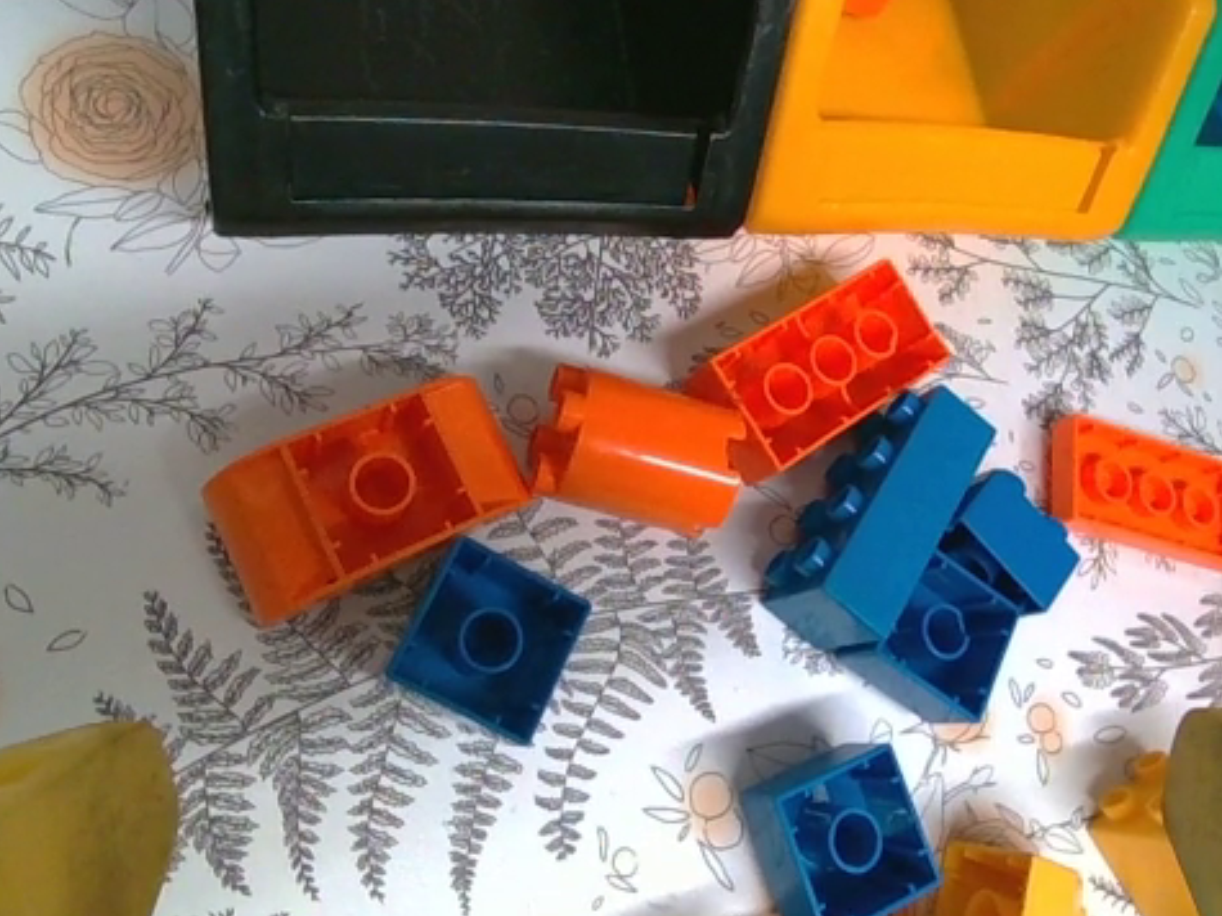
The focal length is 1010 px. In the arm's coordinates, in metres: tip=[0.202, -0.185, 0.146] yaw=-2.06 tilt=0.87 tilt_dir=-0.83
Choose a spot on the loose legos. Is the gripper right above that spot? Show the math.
Loose legos: at (899, 523)
Spot straight below the gripper: (432, 765)
Gap right in the picture: about 0.098 m
Gap up in the picture: about 0.052 m
Picture right, in the arm's axes = (cos(yaw), sin(yaw)) = (cos(-2.06), sin(-2.06)) = (-0.470, -0.883)
Picture up, in the arm's axes = (-sin(yaw), cos(yaw)) = (0.883, -0.470)
Move = gap right * picture right + gap up * picture up = 0.098 * (-0.470, -0.883) + 0.052 * (0.883, -0.470) = (0.000, -0.111) m
Goal = tip + move = (0.202, -0.185) + (0.000, -0.111) = (0.202, -0.296) m
Length of the move = sqrt(0.000^2 + (-0.111)^2) = 0.111 m
Lined up (within 0.02 m)? 0.111 >= 0.02, so no
